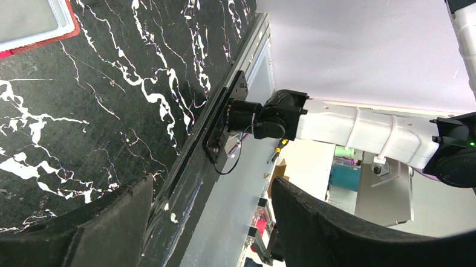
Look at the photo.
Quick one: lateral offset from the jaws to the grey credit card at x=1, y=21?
The left-right offset of the grey credit card at x=1, y=21 with respect to the end effector is 130 millimeters left.
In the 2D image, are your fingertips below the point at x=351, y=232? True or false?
False.
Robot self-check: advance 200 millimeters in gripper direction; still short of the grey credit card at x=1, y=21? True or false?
false
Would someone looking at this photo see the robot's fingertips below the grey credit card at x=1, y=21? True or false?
True.
